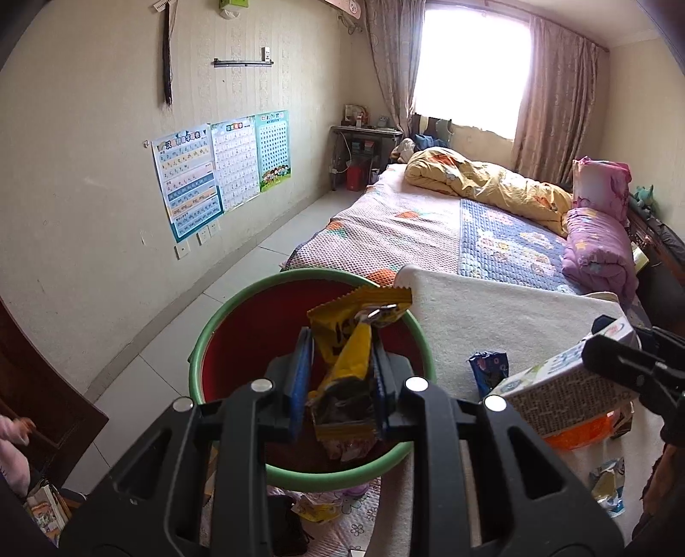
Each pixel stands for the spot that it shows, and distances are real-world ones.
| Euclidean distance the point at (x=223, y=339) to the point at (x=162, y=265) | 1.20 m |
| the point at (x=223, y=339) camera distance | 0.25 m |
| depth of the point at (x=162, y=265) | 1.14 m |
